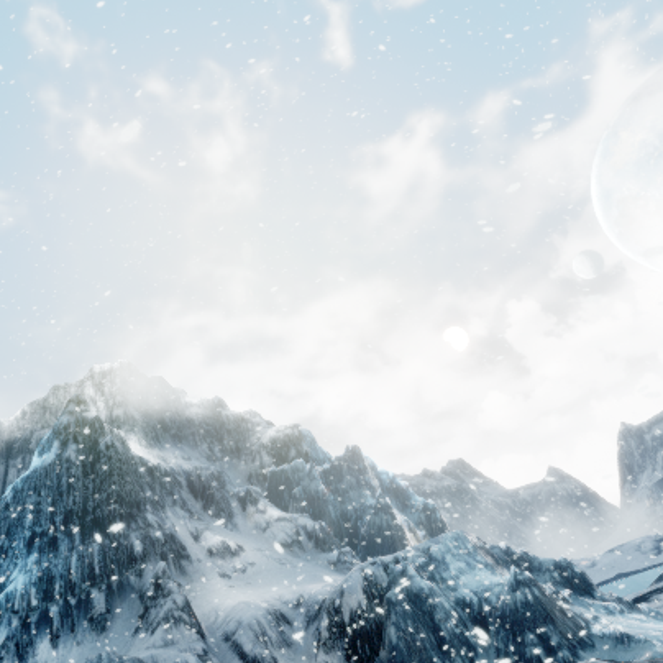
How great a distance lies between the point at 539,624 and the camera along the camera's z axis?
15570 millimetres

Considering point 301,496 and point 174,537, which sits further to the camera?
point 301,496

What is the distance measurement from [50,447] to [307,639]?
61.1 feet

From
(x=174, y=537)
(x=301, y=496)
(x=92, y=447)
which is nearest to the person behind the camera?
(x=174, y=537)

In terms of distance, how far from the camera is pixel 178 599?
62.4 feet

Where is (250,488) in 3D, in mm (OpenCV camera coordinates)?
(-5569, 10650, 35858)

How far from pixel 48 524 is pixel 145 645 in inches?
420

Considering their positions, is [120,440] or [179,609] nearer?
[179,609]

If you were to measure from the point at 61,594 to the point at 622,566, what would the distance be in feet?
189

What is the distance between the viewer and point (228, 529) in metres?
31.9

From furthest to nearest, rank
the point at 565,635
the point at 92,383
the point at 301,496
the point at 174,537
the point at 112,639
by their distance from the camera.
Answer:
1. the point at 92,383
2. the point at 301,496
3. the point at 174,537
4. the point at 112,639
5. the point at 565,635

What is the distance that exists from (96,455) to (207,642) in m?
14.0

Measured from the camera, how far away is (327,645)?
17459 millimetres

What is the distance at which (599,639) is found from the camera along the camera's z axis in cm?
1530

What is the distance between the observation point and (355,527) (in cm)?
3475

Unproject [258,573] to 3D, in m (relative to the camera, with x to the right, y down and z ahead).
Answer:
(-3.72, 12.15, 26.75)

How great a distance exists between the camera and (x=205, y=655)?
17.1m

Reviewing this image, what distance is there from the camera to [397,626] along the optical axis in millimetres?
16826

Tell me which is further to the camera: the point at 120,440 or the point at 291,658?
the point at 120,440

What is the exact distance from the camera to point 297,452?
4119 centimetres

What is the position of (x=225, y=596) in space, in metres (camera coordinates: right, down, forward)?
(-4.70, 11.67, 23.49)

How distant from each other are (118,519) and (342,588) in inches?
529

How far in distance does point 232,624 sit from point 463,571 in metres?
8.49
